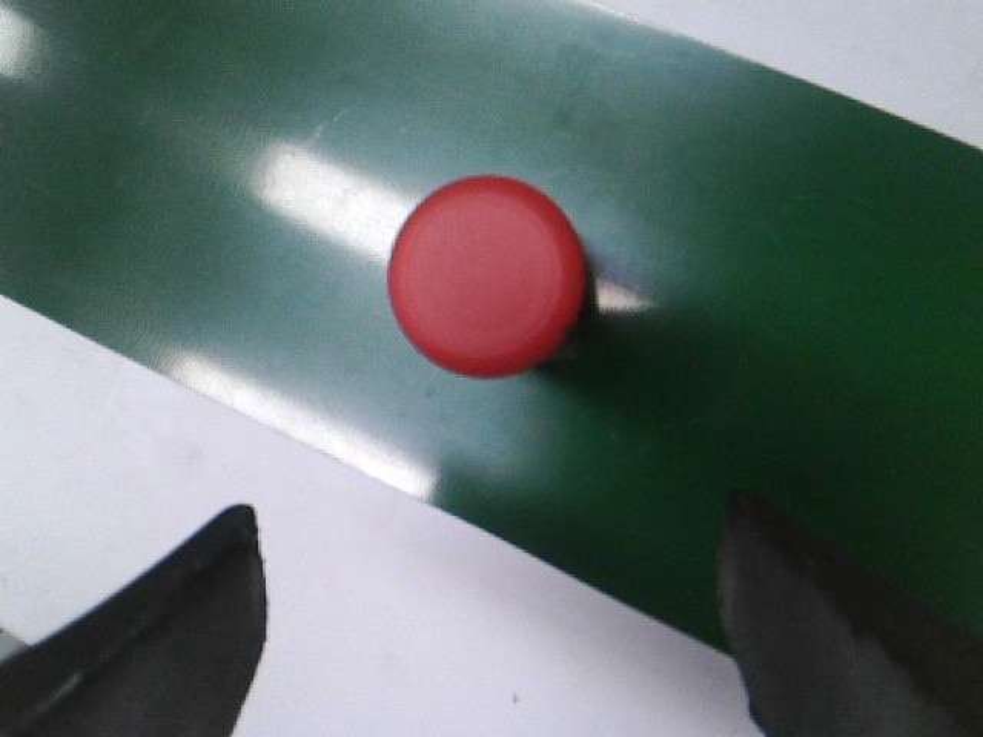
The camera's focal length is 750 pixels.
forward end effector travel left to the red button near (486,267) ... 1.6 cm
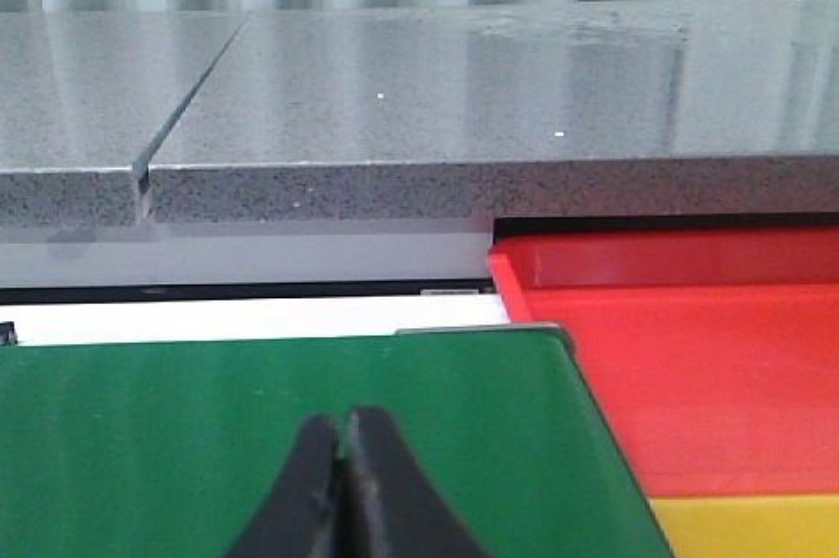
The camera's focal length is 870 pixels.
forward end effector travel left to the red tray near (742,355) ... 34.0 cm
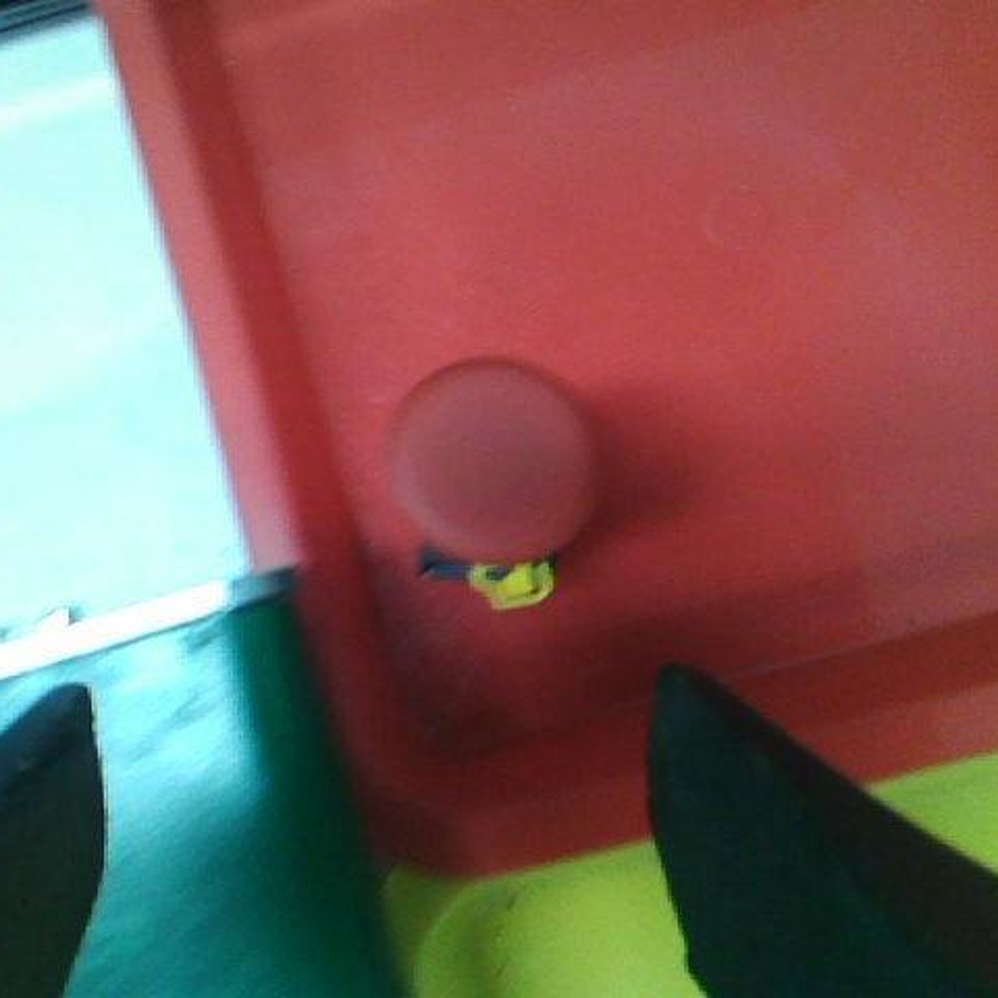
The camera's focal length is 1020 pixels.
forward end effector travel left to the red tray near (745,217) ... 16.5 cm
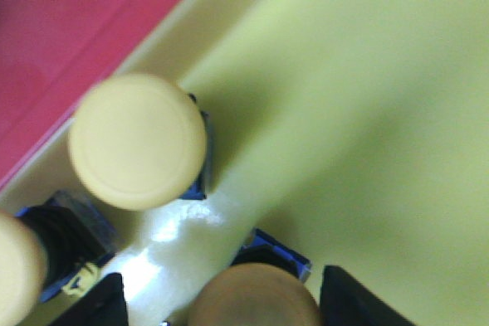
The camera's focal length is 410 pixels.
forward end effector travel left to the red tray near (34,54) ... 10.4 cm
